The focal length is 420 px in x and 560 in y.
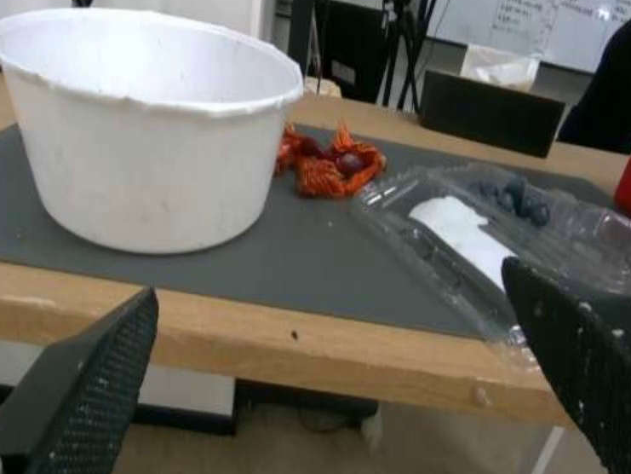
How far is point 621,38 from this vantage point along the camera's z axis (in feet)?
5.737

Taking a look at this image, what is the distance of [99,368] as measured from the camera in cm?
8.2

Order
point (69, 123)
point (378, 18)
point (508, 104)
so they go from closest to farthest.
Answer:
point (69, 123), point (508, 104), point (378, 18)

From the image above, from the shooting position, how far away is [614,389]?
0.266ft

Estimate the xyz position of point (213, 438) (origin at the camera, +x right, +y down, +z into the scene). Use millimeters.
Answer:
(-284, 422, 1134)

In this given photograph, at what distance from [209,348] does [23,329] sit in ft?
0.355

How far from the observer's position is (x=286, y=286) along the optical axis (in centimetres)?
29.0

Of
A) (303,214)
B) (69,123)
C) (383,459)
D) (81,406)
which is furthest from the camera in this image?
(383,459)

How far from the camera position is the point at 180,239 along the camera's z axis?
0.284m

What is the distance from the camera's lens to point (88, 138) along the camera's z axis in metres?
0.238

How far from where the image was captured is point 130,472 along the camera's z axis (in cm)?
101.4

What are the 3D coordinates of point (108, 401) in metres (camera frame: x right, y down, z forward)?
(-0.044, 0.027, 0.086)

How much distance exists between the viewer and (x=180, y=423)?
1.117m

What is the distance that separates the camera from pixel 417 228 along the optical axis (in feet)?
1.197

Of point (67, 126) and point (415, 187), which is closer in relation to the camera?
point (67, 126)

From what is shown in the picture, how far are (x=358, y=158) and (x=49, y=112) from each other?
31.6 cm

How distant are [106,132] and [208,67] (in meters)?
0.203

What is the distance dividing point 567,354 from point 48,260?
28.1cm

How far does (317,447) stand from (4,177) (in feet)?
3.332

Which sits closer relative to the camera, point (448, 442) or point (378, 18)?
point (448, 442)

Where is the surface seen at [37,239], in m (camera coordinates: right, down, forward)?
(-0.190, 0.002, 0.273)

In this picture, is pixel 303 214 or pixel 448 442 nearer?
pixel 303 214

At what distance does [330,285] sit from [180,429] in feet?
3.250
